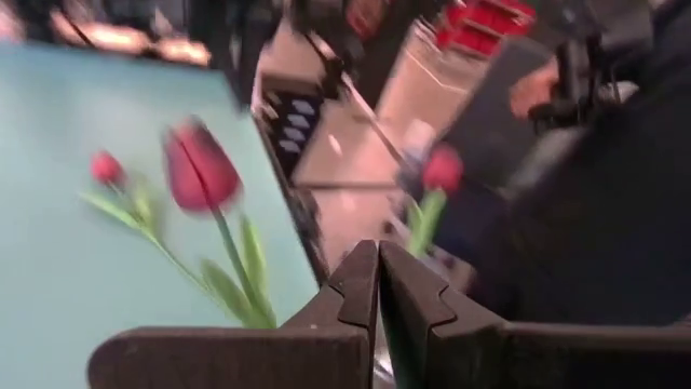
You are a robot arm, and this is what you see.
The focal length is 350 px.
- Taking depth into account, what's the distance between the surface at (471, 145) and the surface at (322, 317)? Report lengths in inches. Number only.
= 60.5
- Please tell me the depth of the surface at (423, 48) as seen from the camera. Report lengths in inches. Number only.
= 185.2
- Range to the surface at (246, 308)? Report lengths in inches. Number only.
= 16.9
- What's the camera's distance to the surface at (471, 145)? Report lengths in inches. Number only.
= 58.4
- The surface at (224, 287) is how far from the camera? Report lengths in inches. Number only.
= 17.3
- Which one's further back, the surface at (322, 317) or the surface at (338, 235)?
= surface at (338, 235)
